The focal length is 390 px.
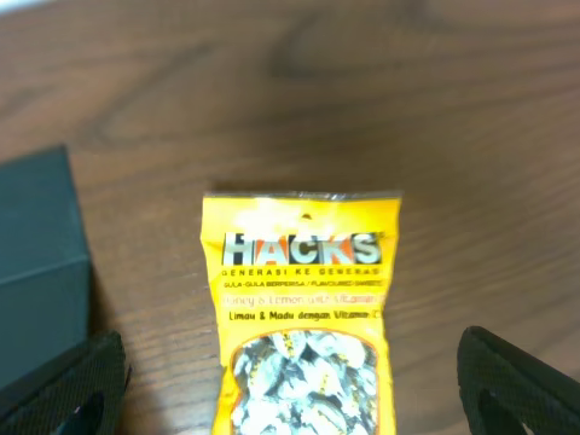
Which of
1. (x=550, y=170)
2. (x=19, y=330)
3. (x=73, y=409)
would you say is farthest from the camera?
(x=550, y=170)

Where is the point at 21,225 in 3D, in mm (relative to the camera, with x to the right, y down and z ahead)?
(-172, 5, 247)

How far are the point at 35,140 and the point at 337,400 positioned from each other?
248 millimetres

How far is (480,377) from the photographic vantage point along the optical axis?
8.5 cm

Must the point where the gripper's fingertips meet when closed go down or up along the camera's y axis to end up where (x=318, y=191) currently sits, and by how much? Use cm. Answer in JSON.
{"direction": "up", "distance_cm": 5.1}

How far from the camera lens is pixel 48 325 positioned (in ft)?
0.735

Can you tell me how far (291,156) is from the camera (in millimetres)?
252

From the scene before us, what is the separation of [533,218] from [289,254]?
15.7 centimetres

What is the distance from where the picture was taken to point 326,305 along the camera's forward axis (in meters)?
0.212

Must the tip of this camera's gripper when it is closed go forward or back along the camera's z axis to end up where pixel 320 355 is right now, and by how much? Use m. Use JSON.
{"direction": "forward", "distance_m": 0.116}

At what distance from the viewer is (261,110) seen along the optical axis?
0.839 ft

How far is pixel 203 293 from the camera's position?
24.3cm

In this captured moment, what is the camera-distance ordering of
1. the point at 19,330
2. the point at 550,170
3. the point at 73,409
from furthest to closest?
the point at 550,170, the point at 19,330, the point at 73,409

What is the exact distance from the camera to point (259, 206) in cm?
22.9

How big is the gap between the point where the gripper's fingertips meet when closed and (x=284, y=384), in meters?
0.127

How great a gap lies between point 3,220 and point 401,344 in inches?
10.36

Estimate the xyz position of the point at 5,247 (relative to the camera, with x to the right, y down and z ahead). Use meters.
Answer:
(-0.181, 0.019, 0.245)

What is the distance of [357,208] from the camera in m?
0.226

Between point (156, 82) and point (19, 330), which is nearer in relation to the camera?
point (19, 330)

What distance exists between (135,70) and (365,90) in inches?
6.04

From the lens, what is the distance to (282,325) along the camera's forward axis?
210mm

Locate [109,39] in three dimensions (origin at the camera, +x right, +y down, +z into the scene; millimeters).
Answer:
(-123, -121, 262)

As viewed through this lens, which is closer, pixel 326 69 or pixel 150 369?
pixel 150 369

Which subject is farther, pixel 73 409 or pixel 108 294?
pixel 108 294

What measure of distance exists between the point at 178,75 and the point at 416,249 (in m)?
0.192

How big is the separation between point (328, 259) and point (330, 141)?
80mm

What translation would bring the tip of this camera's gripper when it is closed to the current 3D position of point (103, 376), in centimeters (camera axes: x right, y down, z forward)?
(-3.9, 0.0, -1.0)
